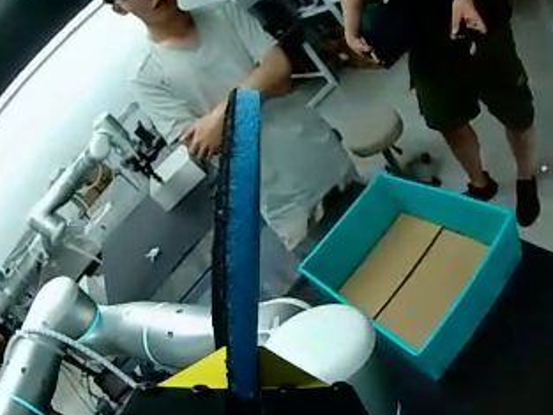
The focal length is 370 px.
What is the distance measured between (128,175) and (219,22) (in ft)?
11.447

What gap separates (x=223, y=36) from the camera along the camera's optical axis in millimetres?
946

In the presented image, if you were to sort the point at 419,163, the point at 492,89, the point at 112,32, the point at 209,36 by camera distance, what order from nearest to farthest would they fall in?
the point at 209,36, the point at 492,89, the point at 419,163, the point at 112,32

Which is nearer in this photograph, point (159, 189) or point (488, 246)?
point (488, 246)

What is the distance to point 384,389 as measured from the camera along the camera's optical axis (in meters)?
0.272

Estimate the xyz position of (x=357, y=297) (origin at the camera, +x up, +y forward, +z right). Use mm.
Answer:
(-208, 833, 191)

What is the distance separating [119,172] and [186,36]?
369.0 cm

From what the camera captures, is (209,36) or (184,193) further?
(184,193)

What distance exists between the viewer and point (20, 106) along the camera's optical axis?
3602mm

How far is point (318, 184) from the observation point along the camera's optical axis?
44.88 inches

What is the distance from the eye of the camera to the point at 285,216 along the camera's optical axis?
115.0 centimetres

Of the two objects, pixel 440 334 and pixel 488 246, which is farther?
pixel 488 246

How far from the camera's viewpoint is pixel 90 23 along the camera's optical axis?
12.392 feet

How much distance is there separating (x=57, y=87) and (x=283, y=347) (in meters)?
4.648

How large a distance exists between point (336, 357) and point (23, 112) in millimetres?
4752

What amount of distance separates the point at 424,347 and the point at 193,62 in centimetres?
87.2

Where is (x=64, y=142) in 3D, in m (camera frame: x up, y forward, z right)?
(0.812, 3.948, -2.565)

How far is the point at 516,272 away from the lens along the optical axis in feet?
1.997

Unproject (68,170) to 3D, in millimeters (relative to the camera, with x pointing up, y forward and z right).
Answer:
(163, 1410, -891)

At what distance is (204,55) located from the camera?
0.943 meters

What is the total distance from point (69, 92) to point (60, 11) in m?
1.076

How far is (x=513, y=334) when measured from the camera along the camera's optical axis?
0.539 meters

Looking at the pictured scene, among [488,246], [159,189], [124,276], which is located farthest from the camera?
[159,189]
